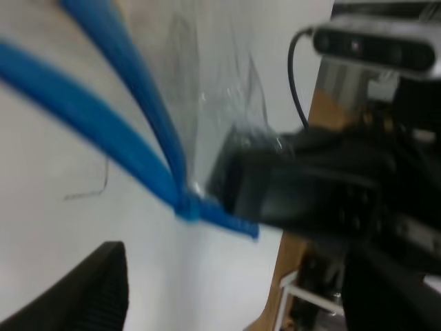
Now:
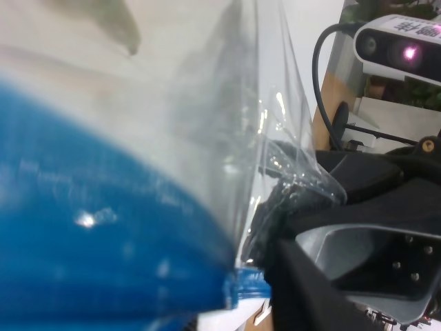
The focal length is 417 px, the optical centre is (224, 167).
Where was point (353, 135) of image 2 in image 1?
hidden
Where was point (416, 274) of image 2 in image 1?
[356, 219]
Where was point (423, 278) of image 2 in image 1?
[361, 222]
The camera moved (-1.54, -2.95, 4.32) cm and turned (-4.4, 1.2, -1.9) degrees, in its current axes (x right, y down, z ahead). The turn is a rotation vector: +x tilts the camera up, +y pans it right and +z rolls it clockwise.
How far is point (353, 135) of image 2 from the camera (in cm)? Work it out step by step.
In image 1: hidden, so can't triangulate
Depth ~ 278.7 cm
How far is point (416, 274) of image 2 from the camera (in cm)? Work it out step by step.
In image 1: (356, 219)
Lens distortion: small
With the camera's turn undone = (356, 219) rotated by (4.4, -1.2, 1.9) degrees = (344, 191)
Disparity in y = 191 - 274 = -83 px
Pixels from centre = 191 - 167 = 24 px
Depth = (focal length * move down - pixels from centre * move ahead) / disparity = (417 * (-2.95) - 24 * 4.32) / (-83) = (-1230.15 - 103.68) / (-83) = -1333.83 / (-83) = 16.1 cm
